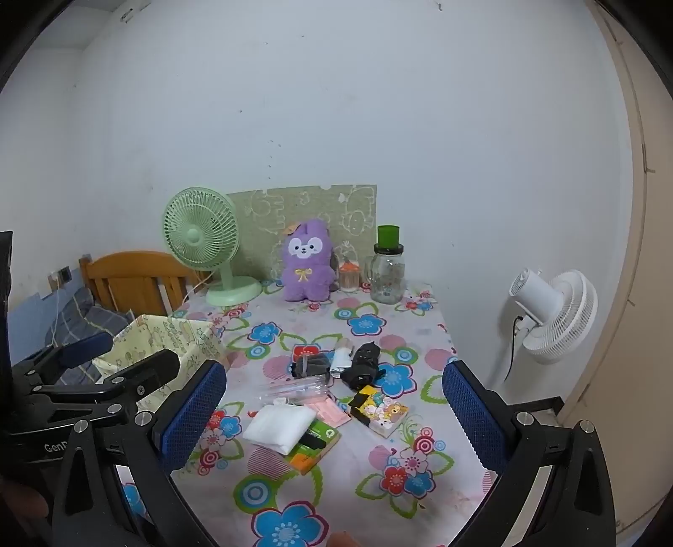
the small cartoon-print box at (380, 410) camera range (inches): 12.3
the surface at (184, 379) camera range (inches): 11.8
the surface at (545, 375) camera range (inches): 32.8
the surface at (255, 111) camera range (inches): 23.5
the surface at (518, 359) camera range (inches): 32.4
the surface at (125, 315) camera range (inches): 35.5
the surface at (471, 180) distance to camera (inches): 23.6
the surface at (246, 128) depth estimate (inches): 24.4
